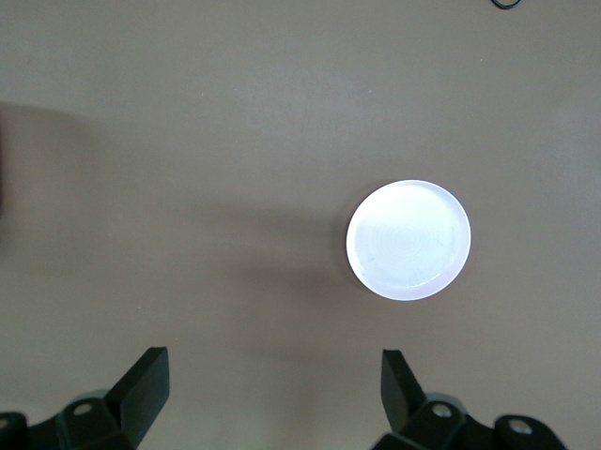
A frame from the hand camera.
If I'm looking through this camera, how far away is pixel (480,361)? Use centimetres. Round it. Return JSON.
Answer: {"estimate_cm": 60}
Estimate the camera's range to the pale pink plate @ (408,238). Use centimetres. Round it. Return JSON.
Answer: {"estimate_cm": 55}
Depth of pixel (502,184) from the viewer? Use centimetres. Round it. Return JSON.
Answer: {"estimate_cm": 54}
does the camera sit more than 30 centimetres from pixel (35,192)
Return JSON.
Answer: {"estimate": true}
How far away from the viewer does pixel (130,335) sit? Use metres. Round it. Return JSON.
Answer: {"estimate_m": 0.60}
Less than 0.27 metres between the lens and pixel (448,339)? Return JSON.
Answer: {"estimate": false}
